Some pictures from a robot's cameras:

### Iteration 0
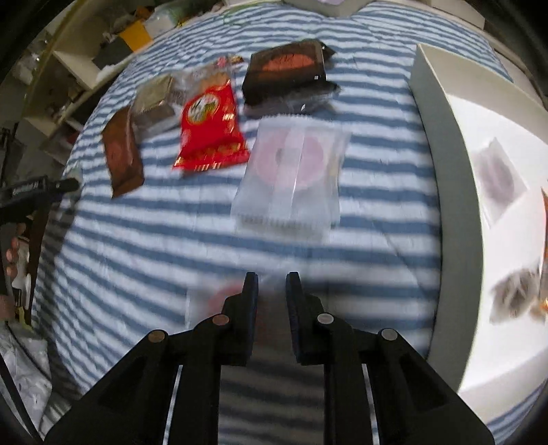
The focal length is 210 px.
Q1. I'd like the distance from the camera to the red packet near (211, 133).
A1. 13 cm.

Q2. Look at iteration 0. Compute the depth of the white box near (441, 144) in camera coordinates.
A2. 9 cm.


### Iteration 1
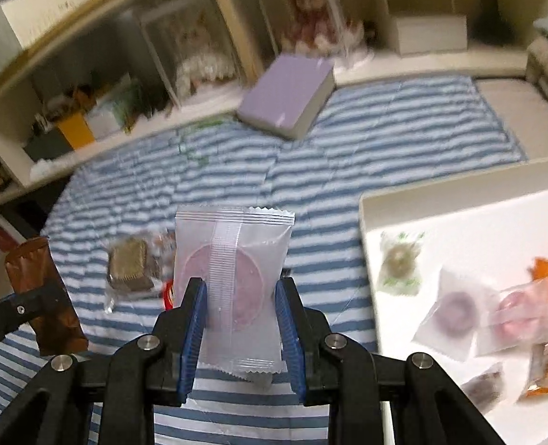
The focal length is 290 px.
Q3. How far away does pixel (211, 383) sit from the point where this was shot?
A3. 22 cm.

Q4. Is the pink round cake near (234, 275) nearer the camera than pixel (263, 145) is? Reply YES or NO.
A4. YES.


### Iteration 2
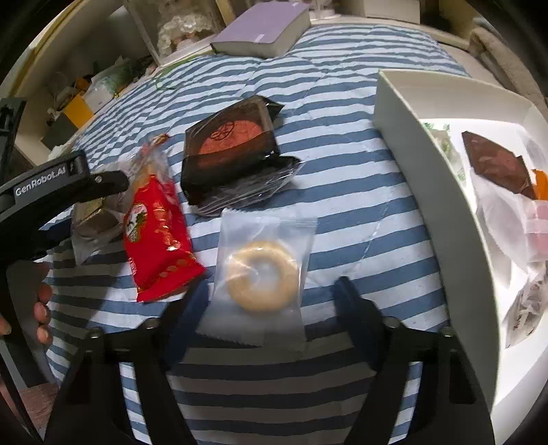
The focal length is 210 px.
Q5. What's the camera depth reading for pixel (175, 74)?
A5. 23 cm.

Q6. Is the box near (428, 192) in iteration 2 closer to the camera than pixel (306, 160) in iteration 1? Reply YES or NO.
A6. YES.

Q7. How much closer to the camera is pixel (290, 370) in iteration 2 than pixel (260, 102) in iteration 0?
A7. 5 cm.


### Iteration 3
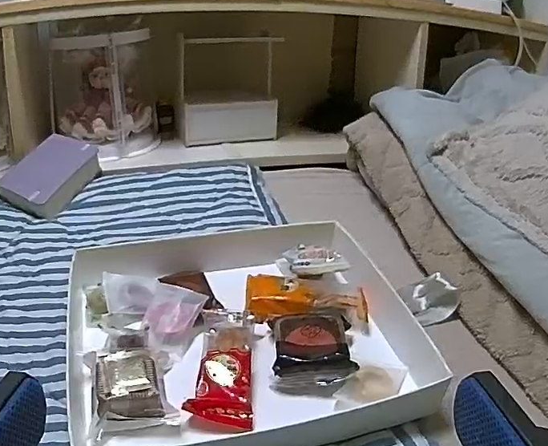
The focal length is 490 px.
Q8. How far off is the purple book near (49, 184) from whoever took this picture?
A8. 63 cm.

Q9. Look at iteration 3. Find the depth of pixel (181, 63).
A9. 81 cm.

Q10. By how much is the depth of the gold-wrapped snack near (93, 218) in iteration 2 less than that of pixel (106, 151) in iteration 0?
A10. 3 cm.

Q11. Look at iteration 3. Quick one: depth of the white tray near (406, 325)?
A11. 45 cm.

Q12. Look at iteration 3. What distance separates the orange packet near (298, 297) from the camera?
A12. 49 cm.

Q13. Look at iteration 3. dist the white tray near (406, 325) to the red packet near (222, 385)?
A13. 18 cm.

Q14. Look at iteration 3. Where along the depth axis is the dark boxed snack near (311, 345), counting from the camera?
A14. 43 cm.

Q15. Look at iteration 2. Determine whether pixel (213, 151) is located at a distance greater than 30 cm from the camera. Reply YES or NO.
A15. NO.

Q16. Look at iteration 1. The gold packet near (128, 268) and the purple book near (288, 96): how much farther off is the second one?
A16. 9 cm.

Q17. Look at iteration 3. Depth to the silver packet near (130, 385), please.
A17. 37 cm.

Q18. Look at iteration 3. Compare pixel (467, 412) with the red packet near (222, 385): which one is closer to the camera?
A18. Pixel (467, 412).

